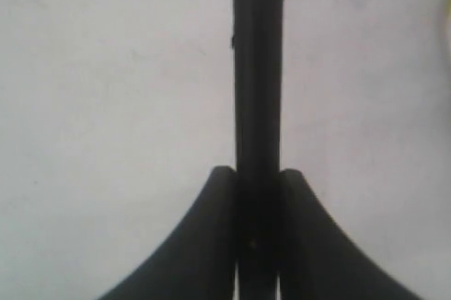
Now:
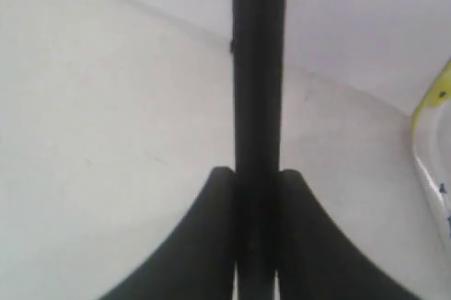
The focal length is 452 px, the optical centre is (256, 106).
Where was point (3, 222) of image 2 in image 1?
[53, 121]
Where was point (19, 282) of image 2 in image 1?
[66, 184]
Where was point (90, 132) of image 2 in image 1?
[140, 26]
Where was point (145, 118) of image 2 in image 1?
[192, 12]
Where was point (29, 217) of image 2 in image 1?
[79, 116]
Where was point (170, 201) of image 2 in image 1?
[212, 98]
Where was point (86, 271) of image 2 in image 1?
[130, 172]
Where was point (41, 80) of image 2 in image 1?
out of view
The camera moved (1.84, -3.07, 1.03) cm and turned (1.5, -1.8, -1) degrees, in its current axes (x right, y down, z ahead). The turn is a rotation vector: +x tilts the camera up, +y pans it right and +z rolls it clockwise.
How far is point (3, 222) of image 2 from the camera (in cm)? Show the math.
In image 1: (53, 121)
Lens distortion: small
With the camera's turn undone = (53, 121) rotated by (-1.5, 1.8, 1) degrees = (69, 129)
Shift in y = 129 - 222 = -93 px
Pixels from centre = 129 - 106 = 23 px
Depth = (focal length * move down - pixels from centre * move ahead) / shift = (452 * (-3.07) - 23 * 1.03) / (-93) = (-1387.64 - 23.69) / (-93) = -1411.33 / (-93) = 15.2 cm
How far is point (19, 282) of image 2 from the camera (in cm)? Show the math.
In image 1: (66, 184)
Lens distortion: small
With the camera's turn undone = (66, 184) rotated by (-1.5, 1.8, 1) degrees = (80, 192)
Shift in y = 192 - 282 = -90 px
Pixels from centre = 192 - 106 = 86 px
Depth = (focal length * move down - pixels from centre * move ahead) / shift = (452 * (-3.07) - 86 * 1.03) / (-90) = (-1387.64 - 88.58) / (-90) = -1476.22 / (-90) = 16.4 cm
